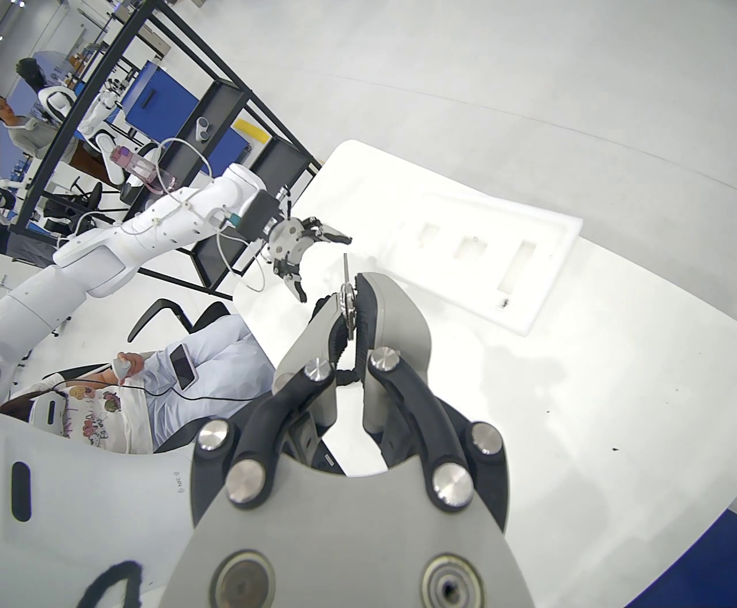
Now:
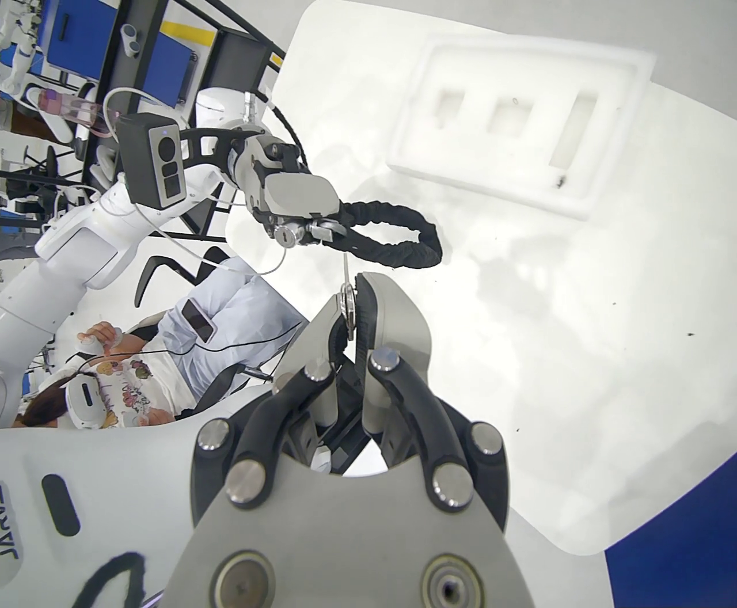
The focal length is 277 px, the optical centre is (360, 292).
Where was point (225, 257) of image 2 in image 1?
[226, 313]
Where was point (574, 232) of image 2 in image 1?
[516, 345]
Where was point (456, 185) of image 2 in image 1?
[427, 291]
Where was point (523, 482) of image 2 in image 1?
hidden
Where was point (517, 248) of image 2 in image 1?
[471, 350]
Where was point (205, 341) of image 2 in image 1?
[183, 387]
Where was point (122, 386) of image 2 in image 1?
[87, 413]
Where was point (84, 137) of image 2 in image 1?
[134, 184]
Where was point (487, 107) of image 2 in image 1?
[456, 239]
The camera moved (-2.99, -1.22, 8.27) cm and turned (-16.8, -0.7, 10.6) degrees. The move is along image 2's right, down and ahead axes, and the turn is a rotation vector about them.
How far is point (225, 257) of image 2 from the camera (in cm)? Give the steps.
Match in image 1: (226, 313)
Lens distortion: small
With the camera's turn undone = (226, 313) rotated by (16.8, 0.7, -10.6) degrees = (228, 256)
Disparity in x = 228 - 225 = 3 px, too small to triangulate
Depth by eye ≈ 99.7 cm
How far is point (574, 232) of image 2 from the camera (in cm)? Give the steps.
Match in image 1: (516, 345)
Lens distortion: too large to triangulate
Depth by eye ≈ 36.3 cm
